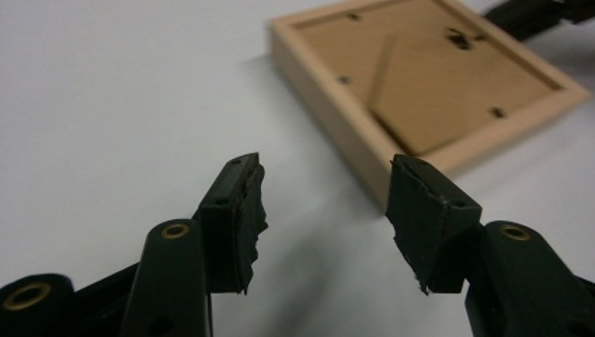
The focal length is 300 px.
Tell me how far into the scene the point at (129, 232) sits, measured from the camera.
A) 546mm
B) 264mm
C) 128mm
C

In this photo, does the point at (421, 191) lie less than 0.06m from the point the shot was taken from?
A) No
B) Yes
A

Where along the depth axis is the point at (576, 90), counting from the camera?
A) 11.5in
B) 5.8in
B

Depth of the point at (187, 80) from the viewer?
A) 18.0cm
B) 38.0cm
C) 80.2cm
A

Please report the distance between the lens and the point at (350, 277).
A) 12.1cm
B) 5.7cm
A

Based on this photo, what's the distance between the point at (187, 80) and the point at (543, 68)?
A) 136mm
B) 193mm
B

